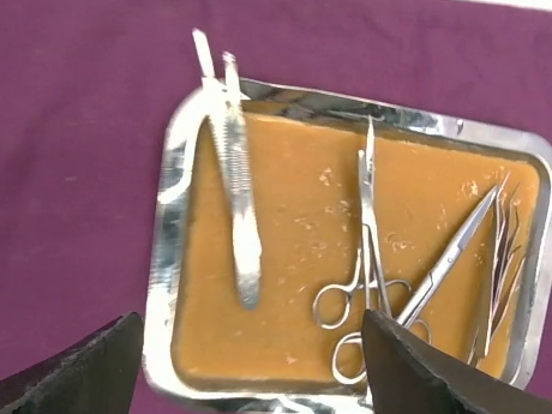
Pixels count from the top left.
The distance from the camera to the spot at pixel [363, 213] is 10.8 in.
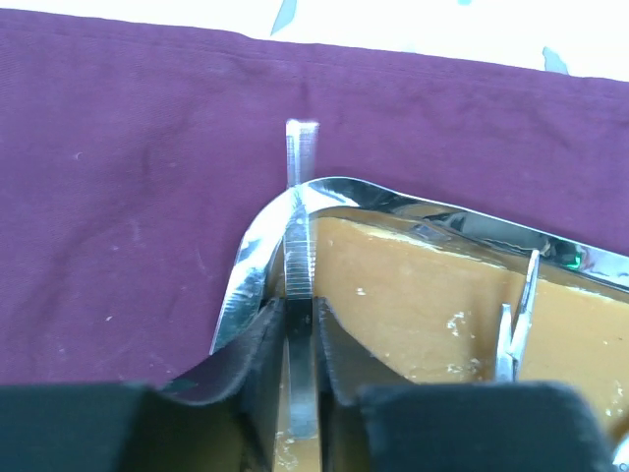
The distance from the camera to the spot at pixel [558, 76] is 6.0 in.
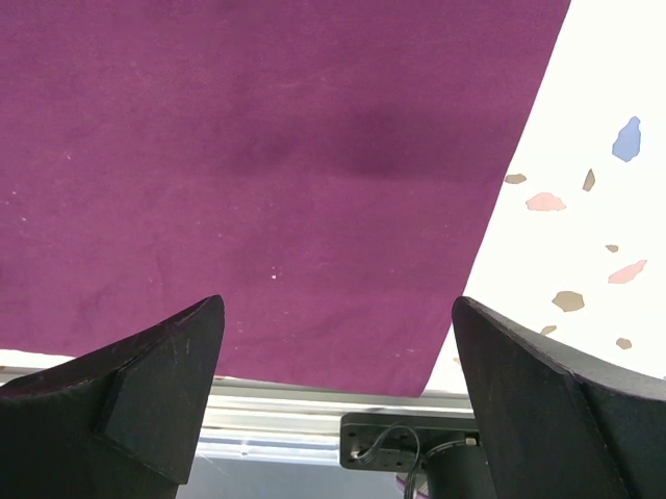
The distance from the camera to the spot at pixel [56, 320] is 10.6 in.
